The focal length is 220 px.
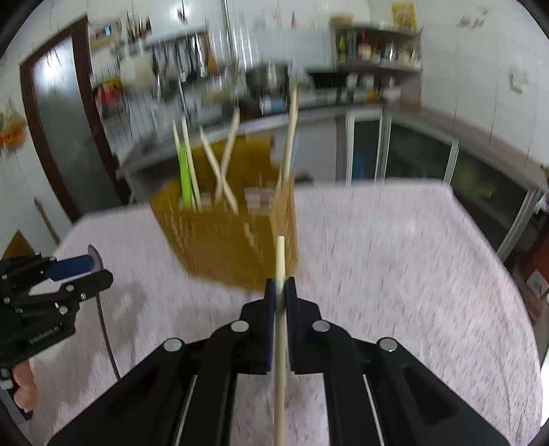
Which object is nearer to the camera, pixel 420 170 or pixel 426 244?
pixel 426 244

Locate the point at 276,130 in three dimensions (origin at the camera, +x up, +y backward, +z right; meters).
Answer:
(0.466, -1.032, 0.010)

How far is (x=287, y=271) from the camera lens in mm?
260

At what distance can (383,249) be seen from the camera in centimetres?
28.9

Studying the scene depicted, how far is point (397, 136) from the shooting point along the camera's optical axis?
3.837 ft

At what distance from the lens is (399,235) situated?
304mm

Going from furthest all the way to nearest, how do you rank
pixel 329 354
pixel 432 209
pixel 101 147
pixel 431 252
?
pixel 101 147, pixel 432 209, pixel 431 252, pixel 329 354

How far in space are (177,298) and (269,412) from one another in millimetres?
193

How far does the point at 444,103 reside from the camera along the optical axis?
1096mm

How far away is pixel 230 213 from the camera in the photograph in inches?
7.47

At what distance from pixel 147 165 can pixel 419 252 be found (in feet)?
3.62

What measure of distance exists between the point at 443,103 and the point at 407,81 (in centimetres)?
37.3

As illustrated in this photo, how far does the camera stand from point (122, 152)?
46.44 inches

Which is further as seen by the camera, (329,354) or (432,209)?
(432,209)

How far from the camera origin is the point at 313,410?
14.8 centimetres

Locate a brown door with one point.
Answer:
(54, 128)

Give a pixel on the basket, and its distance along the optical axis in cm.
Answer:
(225, 238), 21.4 cm

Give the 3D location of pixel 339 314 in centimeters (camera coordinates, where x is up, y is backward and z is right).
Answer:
(-10.4, -22.7, 7.4)

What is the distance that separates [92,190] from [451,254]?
1.92 meters

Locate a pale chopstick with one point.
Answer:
(279, 263)
